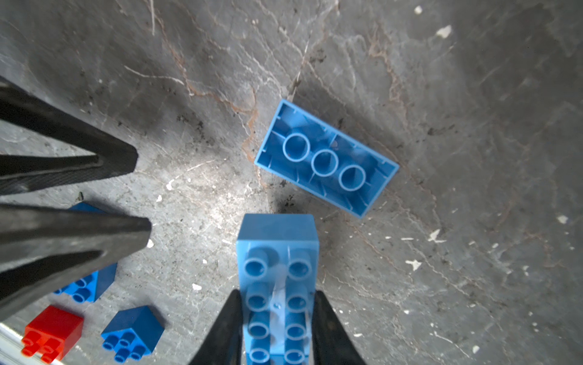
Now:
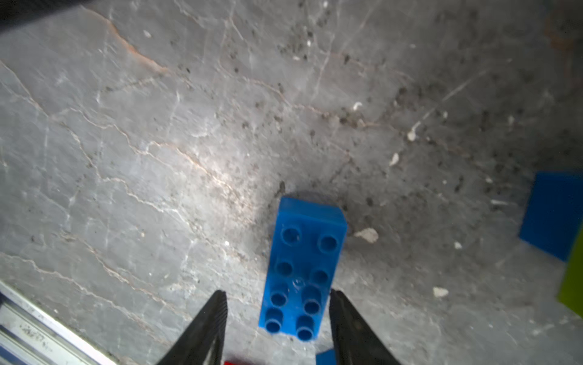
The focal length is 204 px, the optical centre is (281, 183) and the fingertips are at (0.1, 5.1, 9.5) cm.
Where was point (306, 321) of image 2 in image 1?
[80, 291]
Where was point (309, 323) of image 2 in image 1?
[83, 292]
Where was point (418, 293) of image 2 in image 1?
[182, 284]
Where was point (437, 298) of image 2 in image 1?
[195, 290]
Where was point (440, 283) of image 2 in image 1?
[196, 282]
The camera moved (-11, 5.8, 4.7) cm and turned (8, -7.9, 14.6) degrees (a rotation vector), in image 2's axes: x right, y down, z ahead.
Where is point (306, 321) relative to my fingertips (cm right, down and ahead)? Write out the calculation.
Match in image 1: (80, 291)
Lens distortion: small
Without the rotation = (80, 291) rotated by (-8, 7.9, -14.6) degrees = (148, 360)
Disparity in x = 148 - 306 = -158 px
Pixels from centre = 148 - 281 = -133 px
Depth = (focal length · move right - pixels from centre · move ahead) / disparity = (204 · (-11) - (-133) · 4.7) / (-158) = (-2244 - (-625.1)) / (-158) = -1618.9 / (-158) = 10.2 cm
Right of the camera ≈ 1.3 cm
Down from the camera ≈ 6.4 cm
Offset = (right, down, depth) - fingertips = (1.3, 6.4, 10.2) - (0.1, 5.1, 9.5) = (1.2, 1.3, 0.7) cm
Is that point where the fingertips would close? maybe
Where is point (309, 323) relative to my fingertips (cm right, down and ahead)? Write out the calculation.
Match in image 1: (83, 292)
Lens distortion: small
Without the rotation = (83, 292) rotated by (-8, 7.9, -14.6) degrees = (150, 361)
Disparity in x = 150 - 309 = -159 px
Pixels from centre = 150 - 281 = -131 px
Depth = (focal length · move right - pixels from centre · move ahead) / disparity = (204 · (-11) - (-131) · 4.7) / (-159) = (-2244 - (-615.7)) / (-159) = -1628.3 / (-159) = 10.2 cm
Right of the camera ≈ 1.4 cm
Down from the camera ≈ 6.6 cm
Offset = (right, down, depth) - fingertips = (1.4, 6.6, 10.2) - (0.1, 5.1, 9.5) = (1.3, 1.5, 0.7) cm
Is that point where the fingertips would close? maybe
